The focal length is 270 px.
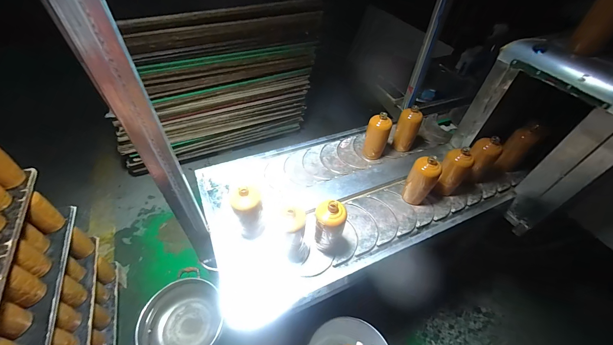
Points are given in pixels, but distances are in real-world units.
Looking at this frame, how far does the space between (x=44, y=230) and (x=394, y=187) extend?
3.970 feet

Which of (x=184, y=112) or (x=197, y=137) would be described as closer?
(x=184, y=112)

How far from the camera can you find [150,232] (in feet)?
4.987

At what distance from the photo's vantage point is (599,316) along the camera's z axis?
41.20 inches

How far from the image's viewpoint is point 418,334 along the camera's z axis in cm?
123.4

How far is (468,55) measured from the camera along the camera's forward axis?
59.36 inches

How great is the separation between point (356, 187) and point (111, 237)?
140.6 cm

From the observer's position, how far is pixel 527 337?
1.281m

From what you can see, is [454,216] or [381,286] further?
[381,286]

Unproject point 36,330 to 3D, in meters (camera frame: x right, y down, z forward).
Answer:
(-0.756, 0.444, 0.748)

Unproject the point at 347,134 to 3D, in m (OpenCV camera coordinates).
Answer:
(0.177, -0.166, 1.156)

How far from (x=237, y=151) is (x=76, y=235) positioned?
3.616 feet

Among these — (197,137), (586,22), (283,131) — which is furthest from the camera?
(283,131)

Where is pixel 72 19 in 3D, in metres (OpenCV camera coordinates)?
(-0.307, -0.201, 0.350)

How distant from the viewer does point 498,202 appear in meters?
0.921

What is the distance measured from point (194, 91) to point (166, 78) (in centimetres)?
15.8

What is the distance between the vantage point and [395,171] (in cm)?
99.2

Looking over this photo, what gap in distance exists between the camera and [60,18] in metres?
0.345

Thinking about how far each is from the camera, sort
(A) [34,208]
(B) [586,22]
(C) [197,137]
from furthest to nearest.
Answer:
1. (C) [197,137]
2. (A) [34,208]
3. (B) [586,22]

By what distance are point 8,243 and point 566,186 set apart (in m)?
1.563

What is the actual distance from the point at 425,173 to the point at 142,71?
1366mm

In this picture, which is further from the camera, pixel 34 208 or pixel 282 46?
pixel 282 46

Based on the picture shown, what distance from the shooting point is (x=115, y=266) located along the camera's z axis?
1277 mm
